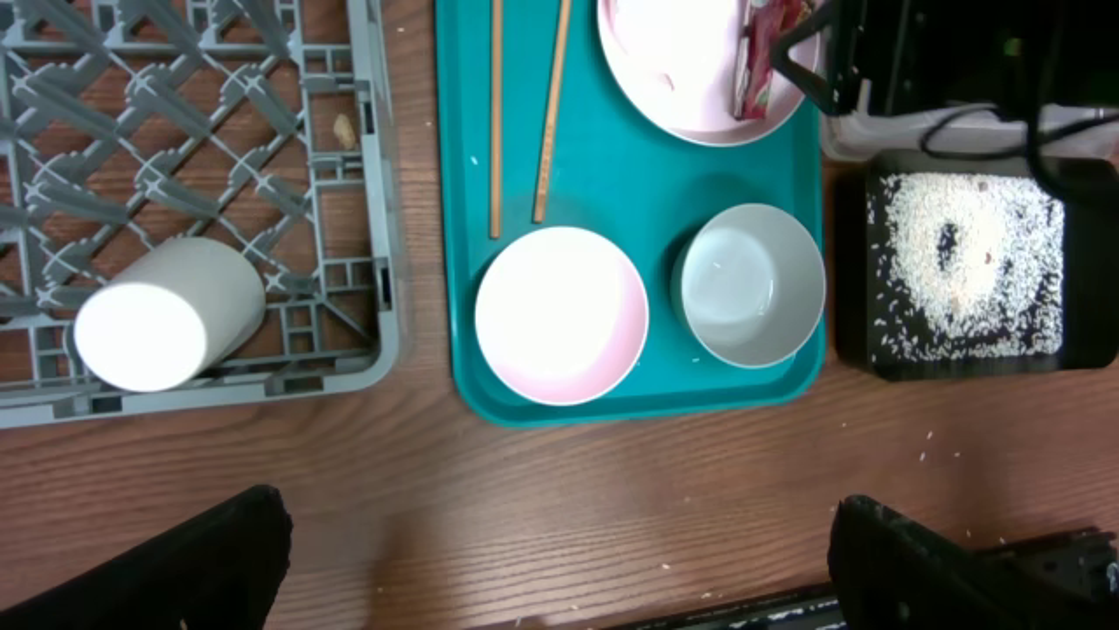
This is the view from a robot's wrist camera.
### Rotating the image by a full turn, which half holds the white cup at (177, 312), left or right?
left

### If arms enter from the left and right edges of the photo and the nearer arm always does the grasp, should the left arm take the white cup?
yes

